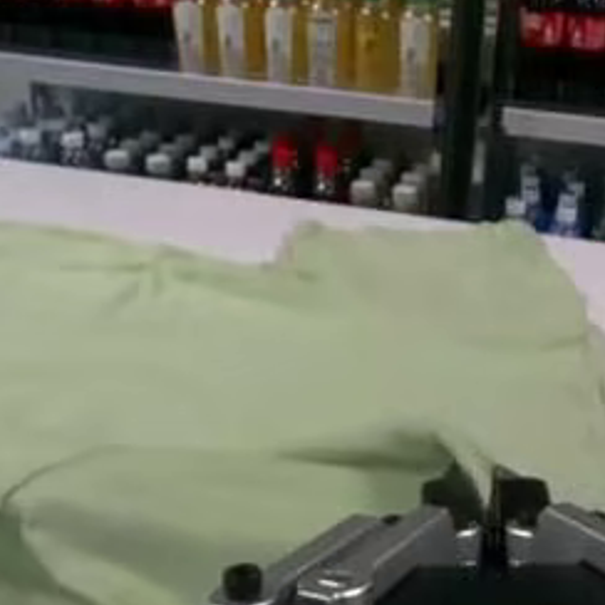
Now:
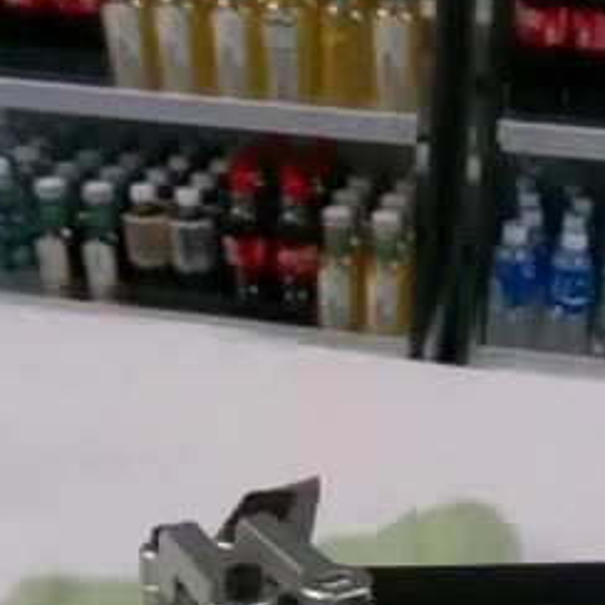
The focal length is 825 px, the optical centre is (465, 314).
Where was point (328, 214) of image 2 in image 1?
[355, 186]
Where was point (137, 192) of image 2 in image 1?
[192, 163]
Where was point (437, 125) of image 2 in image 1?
[451, 114]
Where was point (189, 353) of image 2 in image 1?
[266, 206]
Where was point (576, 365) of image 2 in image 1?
hidden
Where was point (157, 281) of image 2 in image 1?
hidden
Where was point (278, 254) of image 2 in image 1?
hidden
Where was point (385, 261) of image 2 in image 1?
hidden
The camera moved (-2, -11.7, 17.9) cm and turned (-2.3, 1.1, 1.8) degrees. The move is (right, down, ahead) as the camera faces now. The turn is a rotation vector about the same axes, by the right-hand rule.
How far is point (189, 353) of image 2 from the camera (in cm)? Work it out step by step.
Same point in image 1: (266, 206)
Lens distortion: small
With the camera's turn undone = (266, 206) rotated by (2.3, -1.1, -1.8) degrees = (244, 178)
Shift in y = 178 − 353 = -175 px
Pixels from centre = 178 − 314 = -136 px
Depth = (focal length × move down − pixels from centre × move ahead) / shift = (825 × (-11.7) − (-136) × 17.9) / (-175) = (-9652.5 − (-2434.4)) / (-175) = -7218.1 / (-175) = 41.2 cm
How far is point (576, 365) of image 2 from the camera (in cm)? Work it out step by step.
Same point in image 1: hidden, so can't triangulate
Estimated depth ≈ 120.0 cm
